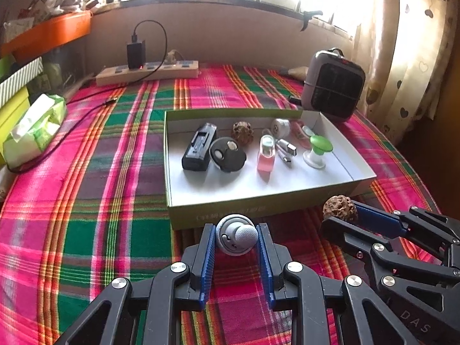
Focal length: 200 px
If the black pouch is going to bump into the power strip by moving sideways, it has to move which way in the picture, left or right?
left
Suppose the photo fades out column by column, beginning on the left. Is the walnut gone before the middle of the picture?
no
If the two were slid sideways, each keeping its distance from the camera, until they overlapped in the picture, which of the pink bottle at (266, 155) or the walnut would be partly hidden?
the pink bottle
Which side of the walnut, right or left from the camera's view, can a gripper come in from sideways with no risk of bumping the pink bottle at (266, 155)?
right
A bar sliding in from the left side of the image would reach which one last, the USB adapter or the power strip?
the USB adapter
